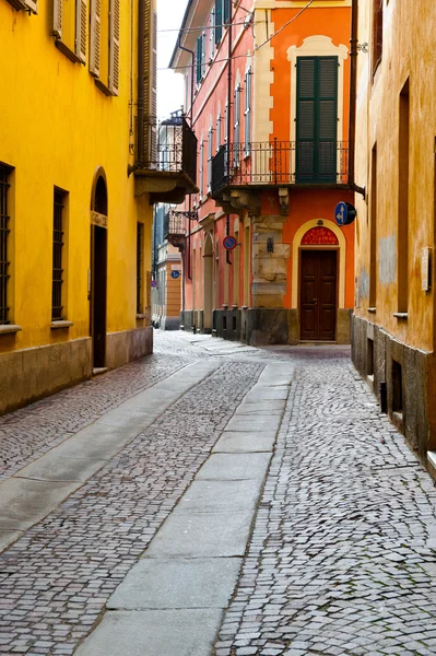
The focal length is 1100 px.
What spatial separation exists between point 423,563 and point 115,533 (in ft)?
6.04

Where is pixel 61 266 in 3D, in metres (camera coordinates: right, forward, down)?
(-2.11, 14.80, -0.83)

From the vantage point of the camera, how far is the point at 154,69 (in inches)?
886

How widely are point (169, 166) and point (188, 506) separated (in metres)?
15.9

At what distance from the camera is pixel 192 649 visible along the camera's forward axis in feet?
13.7

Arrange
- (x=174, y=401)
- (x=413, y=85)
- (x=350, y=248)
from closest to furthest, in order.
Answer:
(x=413, y=85), (x=174, y=401), (x=350, y=248)

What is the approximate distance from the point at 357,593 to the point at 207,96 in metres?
36.8

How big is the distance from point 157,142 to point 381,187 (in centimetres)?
1086

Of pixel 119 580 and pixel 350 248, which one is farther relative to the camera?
pixel 350 248

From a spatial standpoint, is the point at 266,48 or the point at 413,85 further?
the point at 266,48

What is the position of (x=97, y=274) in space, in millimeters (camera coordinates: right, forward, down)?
(-1960, 17891, -864)

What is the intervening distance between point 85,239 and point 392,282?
6060mm

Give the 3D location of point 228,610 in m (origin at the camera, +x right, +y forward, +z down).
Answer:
(0.05, 4.70, 1.21)

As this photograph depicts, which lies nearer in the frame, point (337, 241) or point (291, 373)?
point (291, 373)

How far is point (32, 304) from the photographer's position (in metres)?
12.8

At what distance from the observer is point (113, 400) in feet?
42.6

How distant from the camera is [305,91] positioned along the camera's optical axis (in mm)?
27562

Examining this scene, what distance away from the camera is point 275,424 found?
10.9m

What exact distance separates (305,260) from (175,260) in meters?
28.5

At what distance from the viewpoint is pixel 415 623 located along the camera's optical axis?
4.37 meters

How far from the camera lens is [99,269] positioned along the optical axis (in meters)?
17.9

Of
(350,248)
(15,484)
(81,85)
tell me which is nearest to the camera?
(15,484)

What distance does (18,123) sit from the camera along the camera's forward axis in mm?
11977
